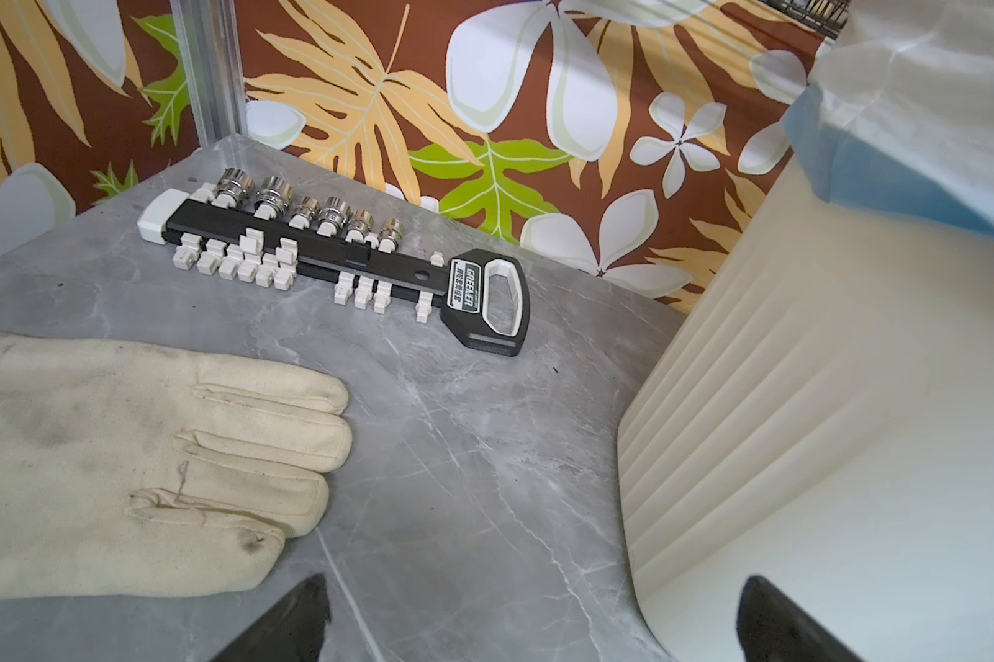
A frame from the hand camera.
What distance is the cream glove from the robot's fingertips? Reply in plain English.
The cream glove is 24.2cm away.
